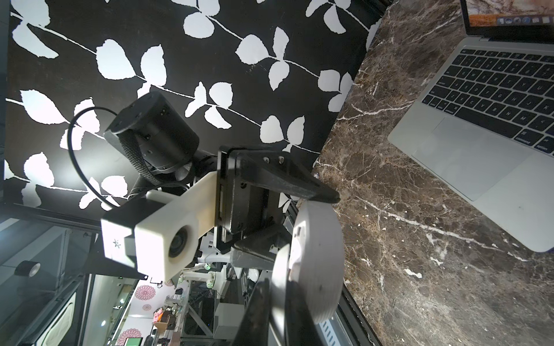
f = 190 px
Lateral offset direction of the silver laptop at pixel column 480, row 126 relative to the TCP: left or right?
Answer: Right.
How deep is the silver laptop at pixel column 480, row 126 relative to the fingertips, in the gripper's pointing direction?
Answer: 25.1 centimeters.
